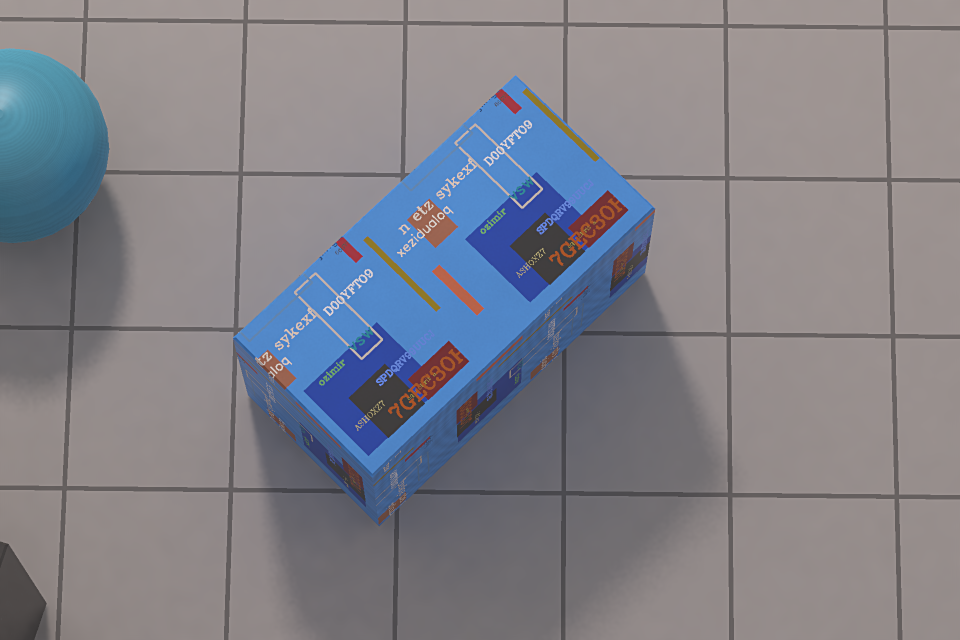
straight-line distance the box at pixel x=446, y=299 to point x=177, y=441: 12.4 cm
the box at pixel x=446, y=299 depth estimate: 110.9 cm
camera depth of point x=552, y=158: 112.2 cm
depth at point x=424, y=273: 111.1 cm
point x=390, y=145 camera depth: 120.3 cm
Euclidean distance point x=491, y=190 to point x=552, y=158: 2.3 cm
